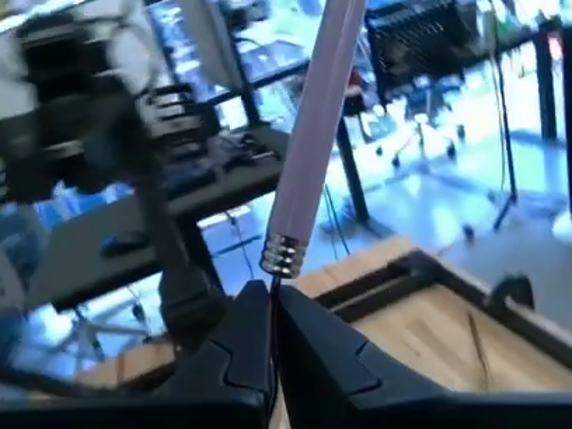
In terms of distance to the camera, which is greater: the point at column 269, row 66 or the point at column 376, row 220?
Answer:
Depth comparison of the point at column 269, row 66 and the point at column 376, row 220: the farther is the point at column 269, row 66.
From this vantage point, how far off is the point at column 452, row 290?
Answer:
The distance from the camera to the point at column 452, row 290 is 2.3 feet.
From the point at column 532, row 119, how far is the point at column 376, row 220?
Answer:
The distance of the point at column 532, row 119 from the point at column 376, row 220 is about 4.9 feet.
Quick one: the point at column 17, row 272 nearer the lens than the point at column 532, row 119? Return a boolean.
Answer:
true
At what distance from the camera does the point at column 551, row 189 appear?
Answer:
Measured from the camera, the point at column 551, row 189 is 8.5 feet away.
